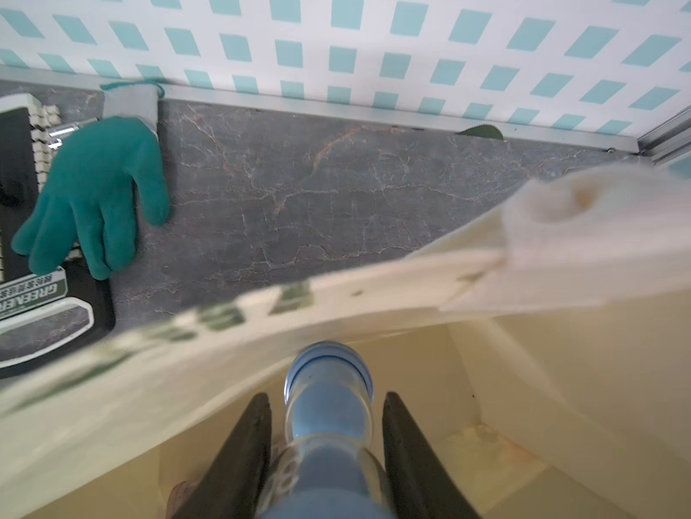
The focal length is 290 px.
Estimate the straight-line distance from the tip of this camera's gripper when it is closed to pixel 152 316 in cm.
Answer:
25.9

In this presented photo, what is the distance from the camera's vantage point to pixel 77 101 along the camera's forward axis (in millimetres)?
319

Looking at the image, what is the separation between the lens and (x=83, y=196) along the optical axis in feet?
0.897

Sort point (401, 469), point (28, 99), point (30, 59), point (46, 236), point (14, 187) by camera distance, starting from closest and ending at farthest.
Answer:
1. point (401, 469)
2. point (46, 236)
3. point (14, 187)
4. point (28, 99)
5. point (30, 59)

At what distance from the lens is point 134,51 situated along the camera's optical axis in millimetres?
325

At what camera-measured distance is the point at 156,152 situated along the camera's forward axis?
0.294 meters

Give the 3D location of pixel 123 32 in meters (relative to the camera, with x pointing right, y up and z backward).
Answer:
(-0.250, 0.238, -0.306)

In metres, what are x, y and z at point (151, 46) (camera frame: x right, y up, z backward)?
(-0.227, 0.231, -0.320)

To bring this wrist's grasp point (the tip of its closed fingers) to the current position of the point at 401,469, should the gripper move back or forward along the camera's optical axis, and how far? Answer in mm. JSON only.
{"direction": "back", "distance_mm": 32}

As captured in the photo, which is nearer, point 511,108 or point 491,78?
point 491,78

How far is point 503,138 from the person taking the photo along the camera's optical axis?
385 millimetres

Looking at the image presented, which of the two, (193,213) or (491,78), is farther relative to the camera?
(491,78)

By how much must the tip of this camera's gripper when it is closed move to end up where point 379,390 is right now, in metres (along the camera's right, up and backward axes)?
(0.036, -0.068, -0.186)

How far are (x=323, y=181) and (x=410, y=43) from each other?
0.162 metres

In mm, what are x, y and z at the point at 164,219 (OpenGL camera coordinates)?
(-191, 39, -294)

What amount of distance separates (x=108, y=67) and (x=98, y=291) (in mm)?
277

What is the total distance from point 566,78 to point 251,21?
0.351m

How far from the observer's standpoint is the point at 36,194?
279mm

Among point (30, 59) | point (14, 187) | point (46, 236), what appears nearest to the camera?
point (46, 236)

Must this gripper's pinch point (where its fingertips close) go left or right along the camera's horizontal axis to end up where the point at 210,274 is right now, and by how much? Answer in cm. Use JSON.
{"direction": "left", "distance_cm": 13.5}

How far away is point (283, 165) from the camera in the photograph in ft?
1.078

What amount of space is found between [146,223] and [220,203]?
0.259 feet

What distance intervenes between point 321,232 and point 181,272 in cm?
15.0

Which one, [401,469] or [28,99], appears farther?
[28,99]

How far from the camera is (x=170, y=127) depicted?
1.063 ft

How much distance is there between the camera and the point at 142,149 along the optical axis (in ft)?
0.943

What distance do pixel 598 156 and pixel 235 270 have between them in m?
0.457
